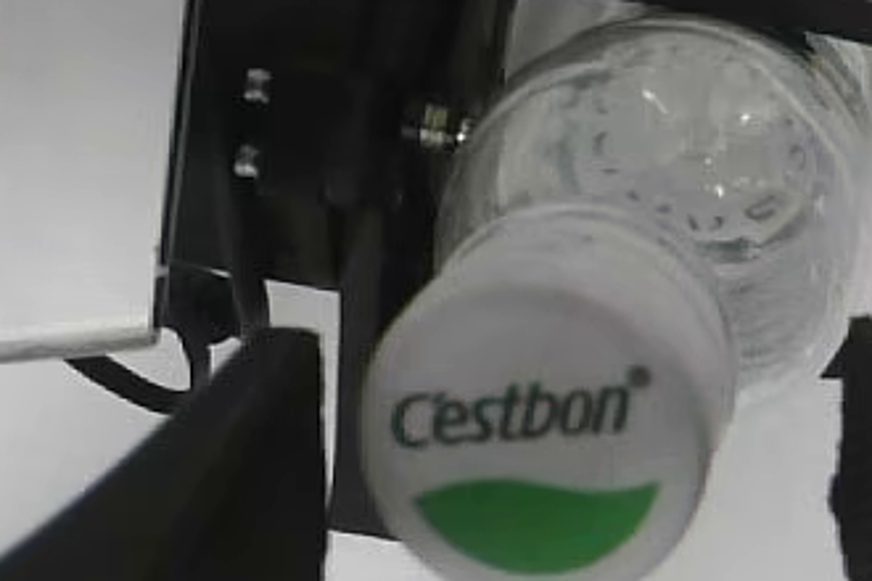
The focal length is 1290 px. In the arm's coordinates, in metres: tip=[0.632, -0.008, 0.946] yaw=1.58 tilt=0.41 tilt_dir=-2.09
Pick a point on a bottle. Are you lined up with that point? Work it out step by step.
Bottle: at (572, 339)
Spot straight below the gripper: (764, 203)
Gap right in the picture ≈ 0.012 m, ignoring height (the point only appears left of the landing spot because of the viewpoint)
Gap up in the picture ≈ 0.023 m, ignoring height (the point only appears below the landing spot because of the viewpoint)
Picture right, in the arm's axes = (cos(yaw), sin(yaw)) = (cos(1.58), sin(1.58)) = (-0.009, 1.000)
Picture up, in the arm's axes = (-sin(yaw), cos(yaw)) = (-1.000, -0.009)
Move = gap right × picture right + gap up × picture up = 0.012 × (-0.009, 1.000) + 0.023 × (-1.000, -0.009) = (-0.023, 0.012) m
Target = tip + move = (0.632, -0.008) + (-0.023, 0.012) = (0.609, 0.004) m
Length of the move = √((-0.023)² + 0.012²) = 0.026 m
Lined up (within 0.02 m)? 0.026 ≥ 0.02, so no
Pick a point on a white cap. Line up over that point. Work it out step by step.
White cap: at (548, 400)
Spot straight below the gripper: (764, 203)
Gap right in the picture ≈ 0.010 m, ignoring height (the point only appears left of the landing spot because of the viewpoint)
Gap up in the picture ≈ 0.019 m, ignoring height (the point only appears below the landing spot because of the viewpoint)
Picture right, in the arm's axes = (cos(yaw), sin(yaw)) = (cos(1.58), sin(1.58)) = (-0.009, 1.000)
Picture up, in the arm's axes = (-sin(yaw), cos(yaw)) = (-1.000, -0.009)
Move = gap right × picture right + gap up × picture up = 0.010 × (-0.009, 1.000) + 0.019 × (-1.000, -0.009) = (-0.019, 0.010) m
Target = tip + move = (0.632, -0.008) + (-0.019, 0.010) = (0.613, 0.002) m
Length of the move = √((-0.019)² + 0.010²) = 0.021 m
Lined up already (within 0.02 m)? 0.021 ≥ 0.02, so no
